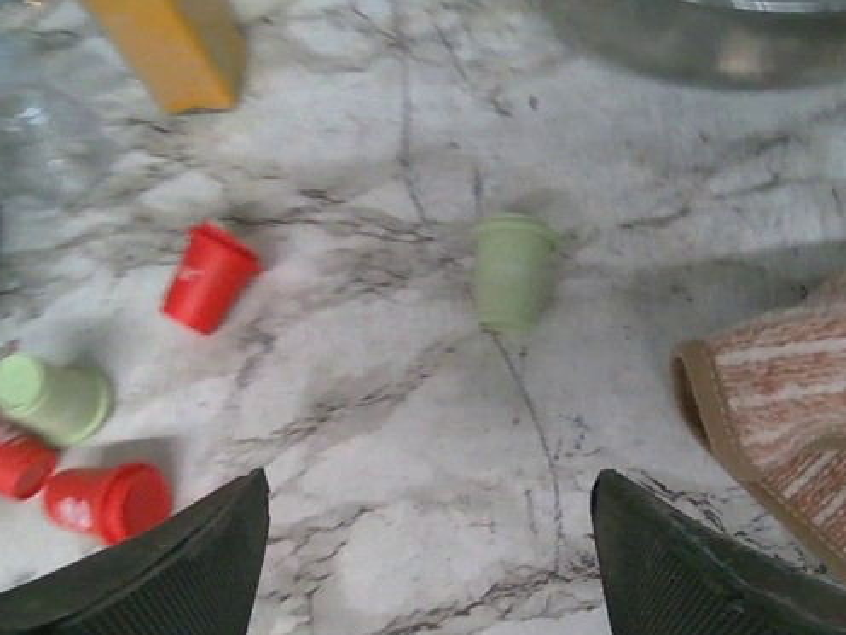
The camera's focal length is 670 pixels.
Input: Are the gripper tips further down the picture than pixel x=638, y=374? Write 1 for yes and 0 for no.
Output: 1
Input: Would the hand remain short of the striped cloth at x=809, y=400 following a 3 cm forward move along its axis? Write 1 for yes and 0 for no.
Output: 1
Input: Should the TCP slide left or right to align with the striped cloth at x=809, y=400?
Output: right
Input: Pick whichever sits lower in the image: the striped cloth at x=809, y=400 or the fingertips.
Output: the fingertips
